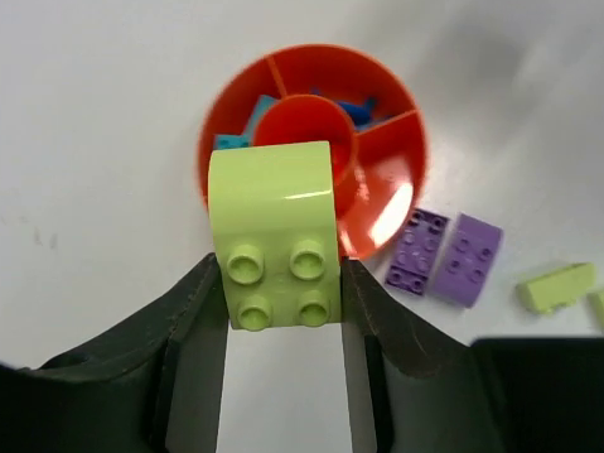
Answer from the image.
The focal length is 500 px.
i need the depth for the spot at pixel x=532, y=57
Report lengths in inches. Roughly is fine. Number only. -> 15
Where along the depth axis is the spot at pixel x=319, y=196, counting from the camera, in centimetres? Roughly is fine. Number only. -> 13
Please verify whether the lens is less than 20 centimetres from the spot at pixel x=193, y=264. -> no
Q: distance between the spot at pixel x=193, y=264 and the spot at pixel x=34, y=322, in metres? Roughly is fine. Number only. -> 0.15
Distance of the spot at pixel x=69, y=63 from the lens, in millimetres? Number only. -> 451
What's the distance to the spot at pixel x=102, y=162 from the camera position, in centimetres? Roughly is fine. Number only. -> 43
